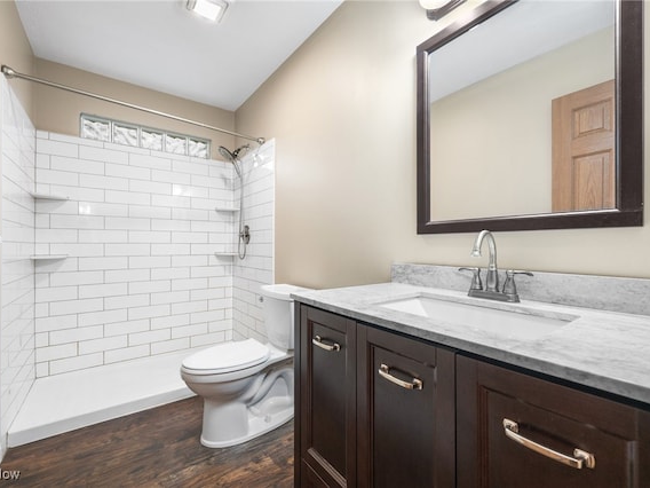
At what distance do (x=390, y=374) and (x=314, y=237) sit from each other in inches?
53.7

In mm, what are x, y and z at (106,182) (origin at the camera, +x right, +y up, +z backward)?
(-1864, 524, -2613)

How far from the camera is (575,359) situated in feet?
1.70

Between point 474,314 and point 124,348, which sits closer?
point 474,314

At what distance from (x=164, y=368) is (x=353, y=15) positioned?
2.94 metres

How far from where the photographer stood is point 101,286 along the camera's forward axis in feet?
8.52

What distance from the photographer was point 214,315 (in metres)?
3.12

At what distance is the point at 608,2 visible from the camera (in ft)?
3.00

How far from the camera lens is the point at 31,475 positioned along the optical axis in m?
1.46

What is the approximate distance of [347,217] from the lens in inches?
72.2

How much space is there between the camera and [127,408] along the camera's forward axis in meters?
2.02

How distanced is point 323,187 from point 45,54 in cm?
243

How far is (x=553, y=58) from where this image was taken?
3.40ft

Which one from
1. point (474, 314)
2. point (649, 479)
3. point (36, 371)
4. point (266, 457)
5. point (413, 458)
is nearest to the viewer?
point (649, 479)

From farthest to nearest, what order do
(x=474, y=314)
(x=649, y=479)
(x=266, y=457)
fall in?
1. (x=266, y=457)
2. (x=474, y=314)
3. (x=649, y=479)

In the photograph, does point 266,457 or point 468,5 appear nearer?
point 468,5

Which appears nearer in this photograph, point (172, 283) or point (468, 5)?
point (468, 5)

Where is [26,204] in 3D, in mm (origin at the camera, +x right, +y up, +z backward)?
(-2089, 277, -2137)

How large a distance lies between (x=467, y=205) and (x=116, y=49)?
106 inches

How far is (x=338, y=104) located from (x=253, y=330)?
2.02m

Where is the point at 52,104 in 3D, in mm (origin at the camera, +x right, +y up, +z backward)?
(-2181, 1111, -2439)

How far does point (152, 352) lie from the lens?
110 inches

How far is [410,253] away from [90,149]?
8.94 feet
